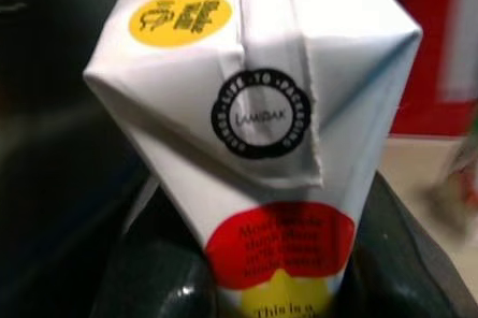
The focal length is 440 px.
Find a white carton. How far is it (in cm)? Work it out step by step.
Location: (251, 78)
Opposite edges: (96, 94), (371, 174)
Span in pixels = √((371 - 96)² + (174 - 94)²) = 286 px
True span ≈ 3.7 cm
Depth = focal length · true span / span in pixels = 440 · 3.7 / 286 = 5.7 cm
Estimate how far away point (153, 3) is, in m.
0.065
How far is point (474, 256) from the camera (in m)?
0.293
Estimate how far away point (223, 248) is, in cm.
5.8
